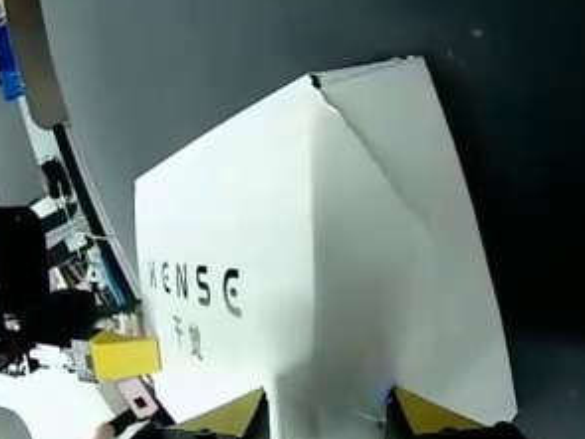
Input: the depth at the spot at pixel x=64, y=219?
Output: The camera is 128 cm from the spot at pixel x=64, y=219.
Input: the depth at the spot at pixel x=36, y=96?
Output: The camera is 138 cm from the spot at pixel x=36, y=96.
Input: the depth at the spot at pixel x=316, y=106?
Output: The camera is 10 cm from the spot at pixel x=316, y=106.
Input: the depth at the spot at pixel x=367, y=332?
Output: The camera is 10 cm from the spot at pixel x=367, y=332.
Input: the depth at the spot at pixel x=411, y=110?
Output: The camera is 11 cm from the spot at pixel x=411, y=110.
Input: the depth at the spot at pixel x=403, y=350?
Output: The camera is 11 cm from the spot at pixel x=403, y=350.
